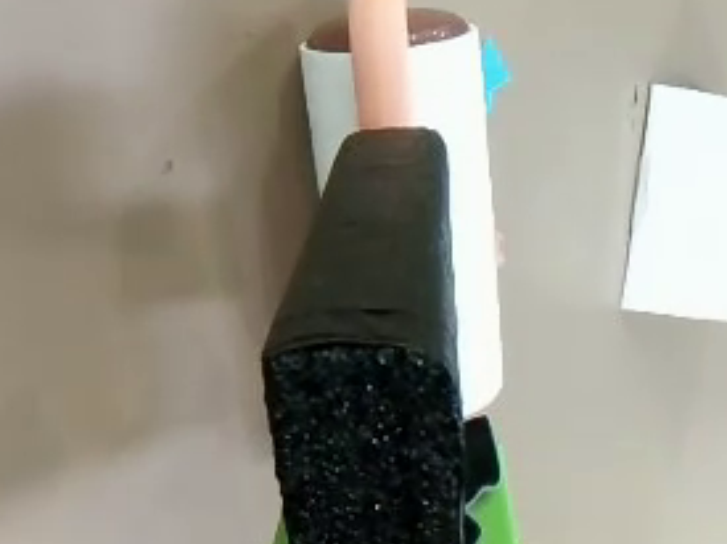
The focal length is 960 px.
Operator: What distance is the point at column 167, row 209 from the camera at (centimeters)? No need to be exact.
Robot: 22
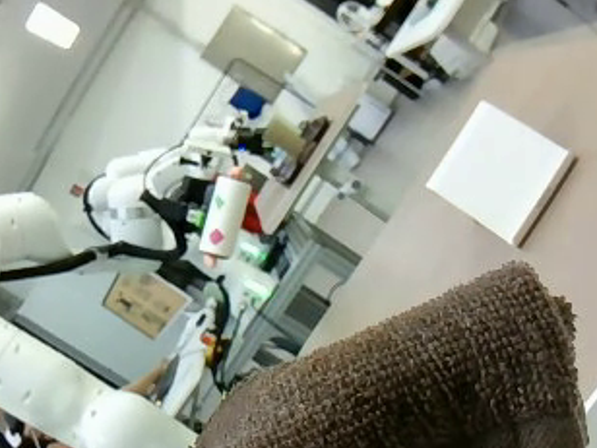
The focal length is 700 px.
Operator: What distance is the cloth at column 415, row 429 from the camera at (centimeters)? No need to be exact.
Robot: 12
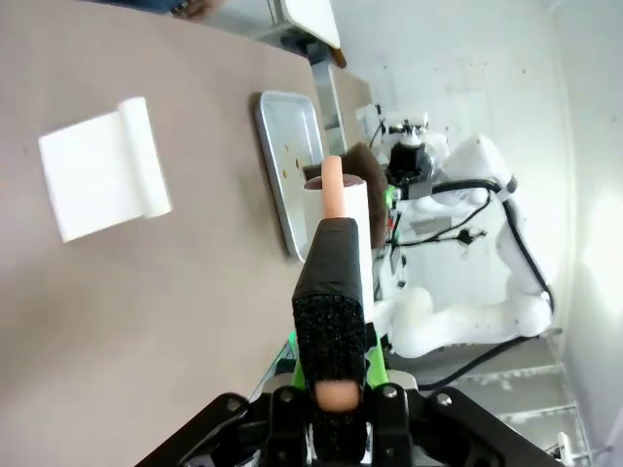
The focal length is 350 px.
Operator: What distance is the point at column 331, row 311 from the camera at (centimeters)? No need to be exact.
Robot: 9
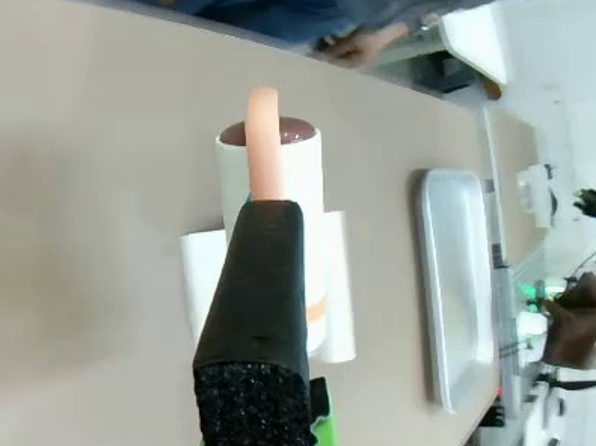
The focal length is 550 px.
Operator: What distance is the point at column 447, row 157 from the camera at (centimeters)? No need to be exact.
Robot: 90
